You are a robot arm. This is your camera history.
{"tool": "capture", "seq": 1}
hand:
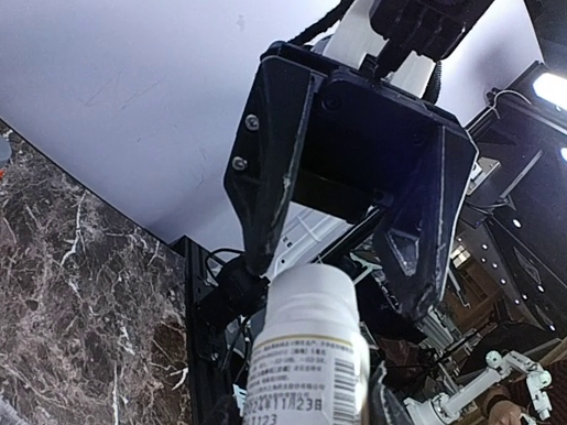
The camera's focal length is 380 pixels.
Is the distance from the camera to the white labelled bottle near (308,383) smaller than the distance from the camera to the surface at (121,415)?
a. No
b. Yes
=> b
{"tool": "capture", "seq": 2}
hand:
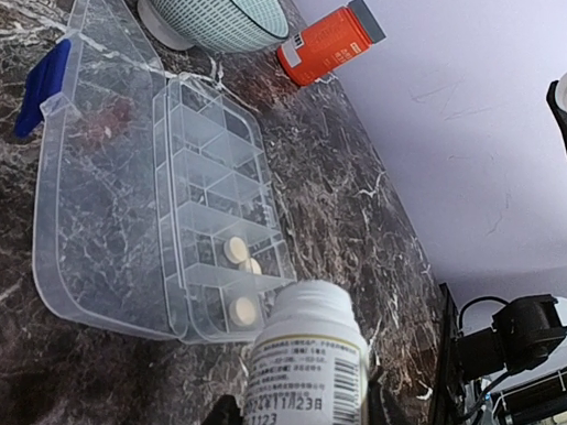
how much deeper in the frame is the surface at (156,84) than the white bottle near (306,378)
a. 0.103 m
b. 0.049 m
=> a
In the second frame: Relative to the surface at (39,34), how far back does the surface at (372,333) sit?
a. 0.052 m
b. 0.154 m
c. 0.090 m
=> b
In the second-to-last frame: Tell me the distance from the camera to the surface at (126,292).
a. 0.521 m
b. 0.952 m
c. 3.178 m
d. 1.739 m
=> a
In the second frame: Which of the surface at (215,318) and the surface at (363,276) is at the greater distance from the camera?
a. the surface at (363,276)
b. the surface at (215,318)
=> a
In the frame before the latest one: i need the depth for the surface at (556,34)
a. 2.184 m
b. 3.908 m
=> a
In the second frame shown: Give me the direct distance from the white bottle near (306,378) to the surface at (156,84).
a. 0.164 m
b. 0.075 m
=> a
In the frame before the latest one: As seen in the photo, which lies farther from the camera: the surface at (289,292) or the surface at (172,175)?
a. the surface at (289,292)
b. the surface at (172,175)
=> b
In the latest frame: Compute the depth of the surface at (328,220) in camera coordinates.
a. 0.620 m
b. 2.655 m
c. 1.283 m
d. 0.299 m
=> d
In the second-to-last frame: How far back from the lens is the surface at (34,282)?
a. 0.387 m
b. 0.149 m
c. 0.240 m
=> a
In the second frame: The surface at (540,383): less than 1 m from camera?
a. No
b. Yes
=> b
